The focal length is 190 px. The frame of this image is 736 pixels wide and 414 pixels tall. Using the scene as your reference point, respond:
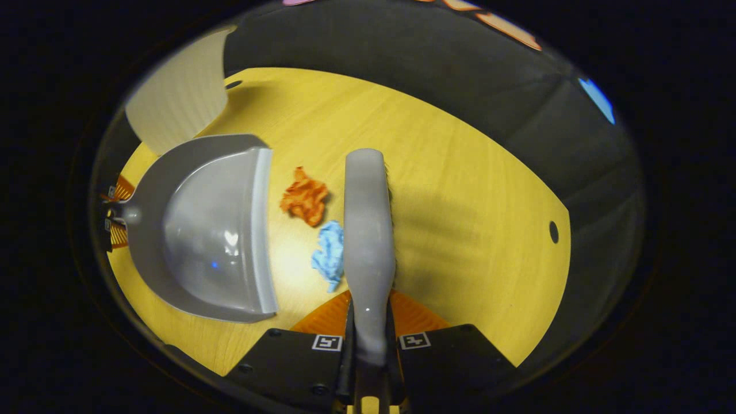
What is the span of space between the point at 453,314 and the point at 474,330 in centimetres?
15.8

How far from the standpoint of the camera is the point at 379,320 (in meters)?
0.09

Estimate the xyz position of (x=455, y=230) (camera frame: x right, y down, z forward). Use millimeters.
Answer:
(112, 28, 218)

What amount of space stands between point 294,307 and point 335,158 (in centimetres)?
21.0

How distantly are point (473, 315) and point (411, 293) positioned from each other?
0.11 m

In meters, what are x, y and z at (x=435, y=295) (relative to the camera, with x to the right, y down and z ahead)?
(0.080, 0.114, 0.189)

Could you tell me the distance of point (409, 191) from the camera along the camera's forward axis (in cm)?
22.4

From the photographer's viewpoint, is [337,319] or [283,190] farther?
[283,190]

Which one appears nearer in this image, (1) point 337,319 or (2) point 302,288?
(1) point 337,319

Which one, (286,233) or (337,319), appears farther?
(286,233)

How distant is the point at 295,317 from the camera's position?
0.16 metres

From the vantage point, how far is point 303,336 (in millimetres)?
67

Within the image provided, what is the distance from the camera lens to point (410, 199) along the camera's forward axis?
0.725ft

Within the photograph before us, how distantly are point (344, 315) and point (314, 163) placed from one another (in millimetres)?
197

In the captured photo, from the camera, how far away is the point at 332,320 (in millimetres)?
90

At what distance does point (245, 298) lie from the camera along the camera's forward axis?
157 mm

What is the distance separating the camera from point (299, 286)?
17.2 cm
